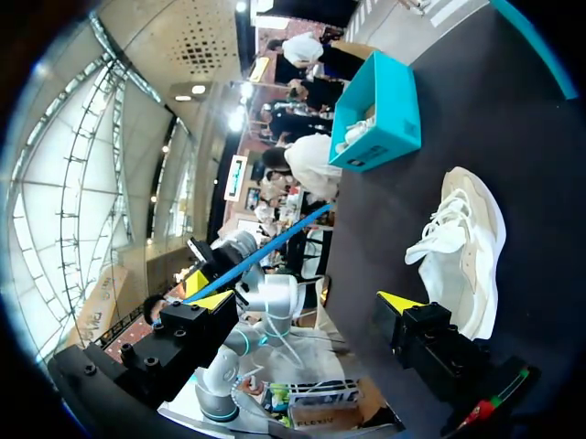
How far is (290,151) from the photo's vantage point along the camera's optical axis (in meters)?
1.24

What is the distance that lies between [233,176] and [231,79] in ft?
10.65

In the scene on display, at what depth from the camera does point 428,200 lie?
362mm

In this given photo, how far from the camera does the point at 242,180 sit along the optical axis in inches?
229.13

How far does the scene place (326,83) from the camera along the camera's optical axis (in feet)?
8.07

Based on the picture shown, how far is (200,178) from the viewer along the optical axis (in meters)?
5.66

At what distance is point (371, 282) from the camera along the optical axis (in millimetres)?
552

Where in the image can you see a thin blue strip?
(276, 241)

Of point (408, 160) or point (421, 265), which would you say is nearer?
point (421, 265)

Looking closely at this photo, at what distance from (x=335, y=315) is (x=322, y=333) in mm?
409

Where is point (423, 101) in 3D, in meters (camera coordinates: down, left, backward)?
(-0.328, -0.313, -0.365)

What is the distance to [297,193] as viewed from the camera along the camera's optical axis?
9.004 ft

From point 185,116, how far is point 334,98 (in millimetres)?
4960

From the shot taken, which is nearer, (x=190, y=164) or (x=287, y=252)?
(x=287, y=252)

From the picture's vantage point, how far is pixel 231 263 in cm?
27.7

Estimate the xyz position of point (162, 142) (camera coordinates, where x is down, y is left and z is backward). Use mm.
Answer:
(-2405, 4162, -4073)

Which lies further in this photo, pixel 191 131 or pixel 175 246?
pixel 175 246

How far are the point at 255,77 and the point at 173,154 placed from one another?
3.40 metres
